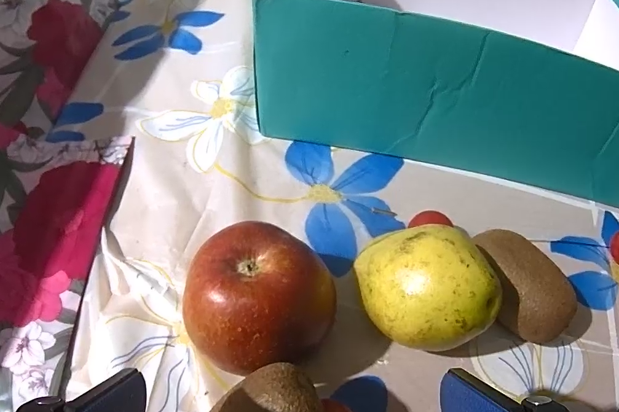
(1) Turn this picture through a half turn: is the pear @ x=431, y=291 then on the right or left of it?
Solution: left
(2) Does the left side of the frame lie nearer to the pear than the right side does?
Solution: no
